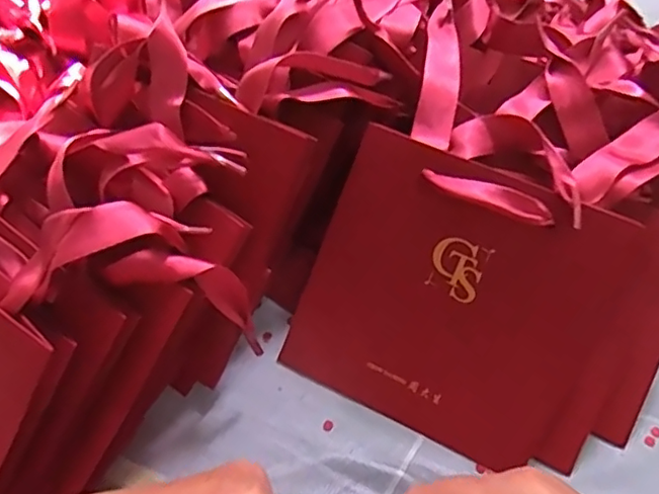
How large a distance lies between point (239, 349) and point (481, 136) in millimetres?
174

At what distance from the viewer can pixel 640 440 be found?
0.309m

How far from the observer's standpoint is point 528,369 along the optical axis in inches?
11.36

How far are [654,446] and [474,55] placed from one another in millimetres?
229

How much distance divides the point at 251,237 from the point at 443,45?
0.494 ft

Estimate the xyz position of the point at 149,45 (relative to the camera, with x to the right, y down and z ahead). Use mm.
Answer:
(-87, -98, 290)

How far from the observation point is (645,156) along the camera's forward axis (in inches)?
11.69

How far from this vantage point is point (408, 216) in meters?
0.303

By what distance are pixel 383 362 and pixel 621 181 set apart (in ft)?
0.479

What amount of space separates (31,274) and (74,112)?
102 millimetres

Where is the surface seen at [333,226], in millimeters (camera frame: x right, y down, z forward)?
(2, -11, 316)

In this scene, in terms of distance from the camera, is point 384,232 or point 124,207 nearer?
point 124,207

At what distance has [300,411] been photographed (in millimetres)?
313

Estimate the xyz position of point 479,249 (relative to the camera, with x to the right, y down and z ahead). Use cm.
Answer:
(7.3, 0.1, 29.1)

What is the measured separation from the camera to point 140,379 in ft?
0.879

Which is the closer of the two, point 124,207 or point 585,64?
point 124,207

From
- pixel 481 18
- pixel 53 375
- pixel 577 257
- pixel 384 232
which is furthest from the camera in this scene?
pixel 481 18

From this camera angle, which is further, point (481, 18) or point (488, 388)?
point (481, 18)

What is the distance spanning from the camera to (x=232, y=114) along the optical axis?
0.290 metres

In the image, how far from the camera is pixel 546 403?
0.939 feet

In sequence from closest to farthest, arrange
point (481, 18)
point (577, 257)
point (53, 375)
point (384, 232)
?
point (53, 375) < point (577, 257) < point (384, 232) < point (481, 18)

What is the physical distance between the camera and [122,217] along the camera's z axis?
0.242 m

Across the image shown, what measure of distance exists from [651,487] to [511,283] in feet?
0.412
